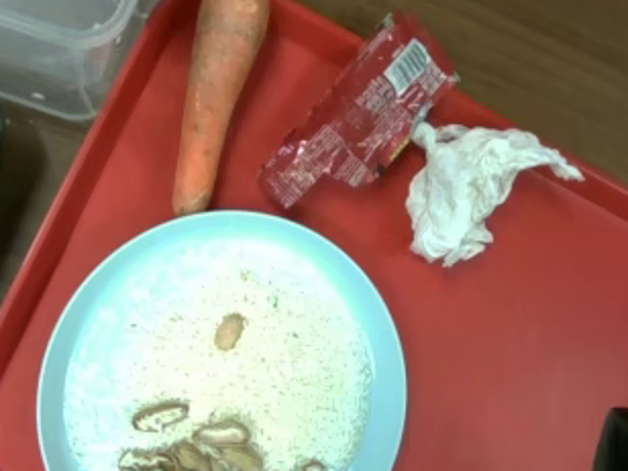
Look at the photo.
1. Is the strip of image to the left of the red serving tray seen at (x=576, y=323) wider than the strip to its right?
yes
2. Sorting by position in the frame with the lowest in the image listed first, which of the white tissue or the carrot comes first?
the white tissue
3. If this photo were flipped left-to-right, on which side would the white tissue appear, left or right?
left
4. With columns numbered from the left edge, is the column shift that would bring the white tissue to the centre negative or positive?
negative
5. Which is safer from a crop that removes the bottom part of the photo, the red wrapper or the carrot?
the carrot
6. Were this image turned on its side counterclockwise, would the red wrapper be shown below or above the carrot?
above
